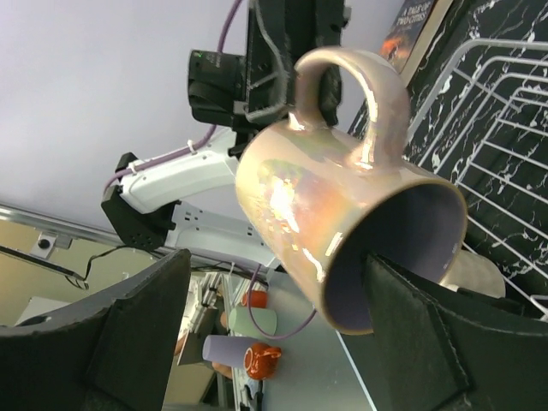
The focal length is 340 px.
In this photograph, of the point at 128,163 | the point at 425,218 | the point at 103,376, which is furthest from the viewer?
the point at 128,163

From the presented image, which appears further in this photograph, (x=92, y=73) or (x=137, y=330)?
(x=92, y=73)

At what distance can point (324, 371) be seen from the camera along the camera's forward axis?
615 mm

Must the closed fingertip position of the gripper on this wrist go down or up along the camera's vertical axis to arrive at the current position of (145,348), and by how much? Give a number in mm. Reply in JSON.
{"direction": "down", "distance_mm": 22}

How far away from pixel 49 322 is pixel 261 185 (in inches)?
5.12

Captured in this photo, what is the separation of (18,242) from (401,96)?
0.99 metres

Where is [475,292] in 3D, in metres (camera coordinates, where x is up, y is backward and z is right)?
(-0.081, -0.322, 0.192)

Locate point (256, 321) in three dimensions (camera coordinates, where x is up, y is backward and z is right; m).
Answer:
(-0.284, -0.847, -0.053)

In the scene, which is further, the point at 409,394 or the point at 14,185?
the point at 14,185

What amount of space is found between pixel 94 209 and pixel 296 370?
23.99 inches

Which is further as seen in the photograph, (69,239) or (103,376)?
(69,239)

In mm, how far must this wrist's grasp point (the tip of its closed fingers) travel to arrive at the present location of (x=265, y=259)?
431

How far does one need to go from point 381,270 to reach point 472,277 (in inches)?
10.90

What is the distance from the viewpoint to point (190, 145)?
0.42m

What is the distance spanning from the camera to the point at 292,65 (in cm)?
18.9

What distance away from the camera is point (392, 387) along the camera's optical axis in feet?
0.35

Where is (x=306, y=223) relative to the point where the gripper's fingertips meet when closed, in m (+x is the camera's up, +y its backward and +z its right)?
(0.013, 0.000, 0.015)

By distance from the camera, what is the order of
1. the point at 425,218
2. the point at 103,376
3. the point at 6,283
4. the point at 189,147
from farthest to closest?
the point at 6,283 → the point at 189,147 → the point at 425,218 → the point at 103,376

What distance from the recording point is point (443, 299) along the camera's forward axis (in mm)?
85

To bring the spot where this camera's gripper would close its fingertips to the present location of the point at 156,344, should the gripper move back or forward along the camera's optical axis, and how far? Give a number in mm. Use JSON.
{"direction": "back", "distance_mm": 41}

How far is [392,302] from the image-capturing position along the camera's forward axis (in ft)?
0.35

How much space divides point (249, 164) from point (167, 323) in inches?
4.41

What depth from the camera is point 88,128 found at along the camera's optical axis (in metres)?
0.74

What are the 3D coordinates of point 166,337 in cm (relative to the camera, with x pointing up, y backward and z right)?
(-4.5, -11.7, -3.9)

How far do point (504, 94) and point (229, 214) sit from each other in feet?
2.12

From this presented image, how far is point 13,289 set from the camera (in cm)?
223.8

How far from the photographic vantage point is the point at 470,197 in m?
0.45
